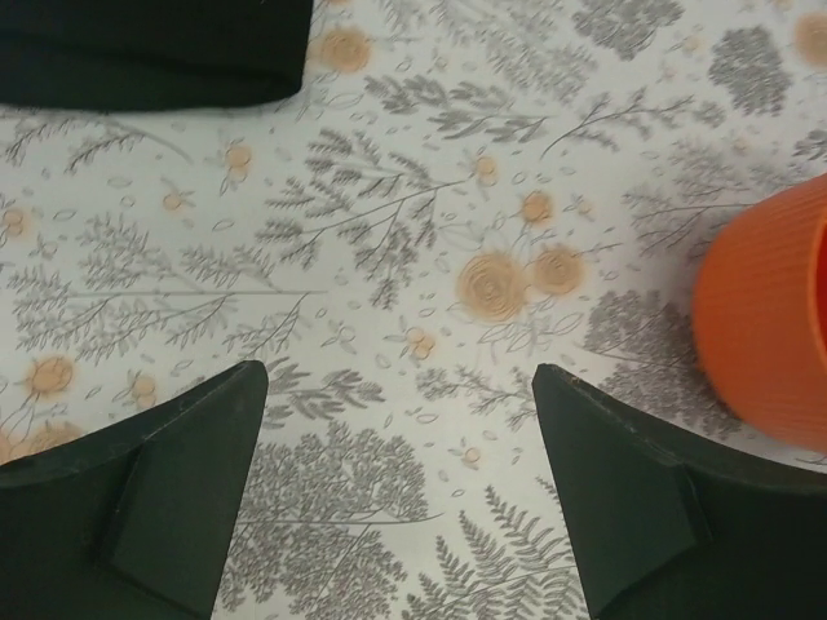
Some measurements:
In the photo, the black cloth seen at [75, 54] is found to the left of the gripper.
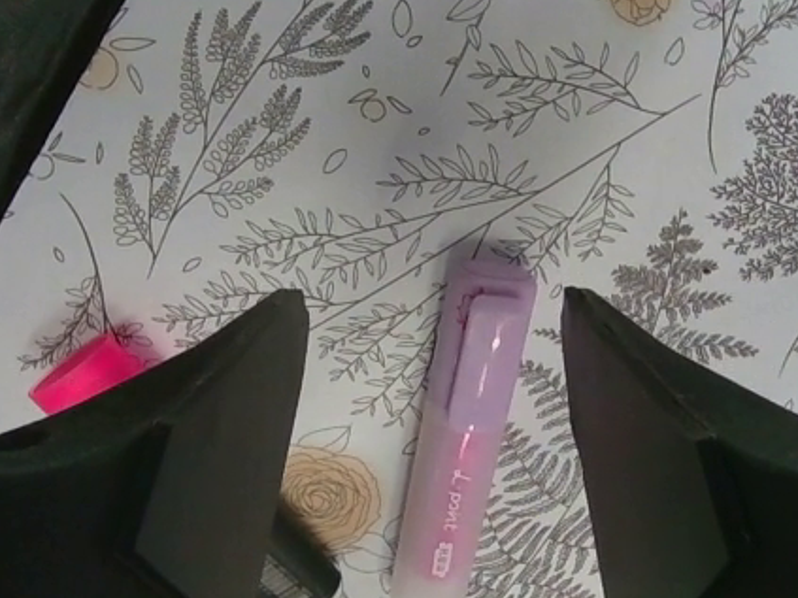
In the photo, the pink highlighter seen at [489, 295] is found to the right of the gripper.
